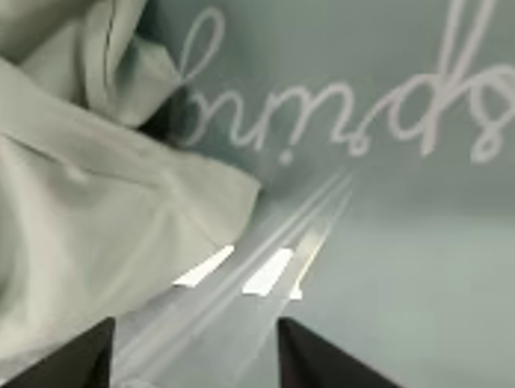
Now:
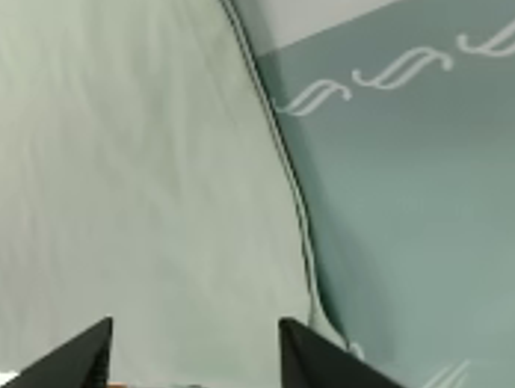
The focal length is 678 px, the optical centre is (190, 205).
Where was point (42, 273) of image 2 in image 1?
out of view
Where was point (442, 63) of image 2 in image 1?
out of view
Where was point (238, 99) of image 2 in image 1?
out of view
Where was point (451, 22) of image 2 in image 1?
out of view
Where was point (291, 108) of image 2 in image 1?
out of view
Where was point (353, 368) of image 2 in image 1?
on the gripper
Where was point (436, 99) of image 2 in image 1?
out of view
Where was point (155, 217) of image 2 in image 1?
out of view
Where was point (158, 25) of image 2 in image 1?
out of view
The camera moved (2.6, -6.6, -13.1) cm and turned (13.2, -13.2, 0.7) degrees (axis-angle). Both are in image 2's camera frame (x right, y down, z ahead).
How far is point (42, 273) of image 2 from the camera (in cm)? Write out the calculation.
In image 1: out of view, so can't triangulate
Depth by eye ≈ 41.6 cm
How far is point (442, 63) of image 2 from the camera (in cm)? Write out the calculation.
In image 1: out of view, so can't triangulate
Depth by eye ≈ 19.7 cm
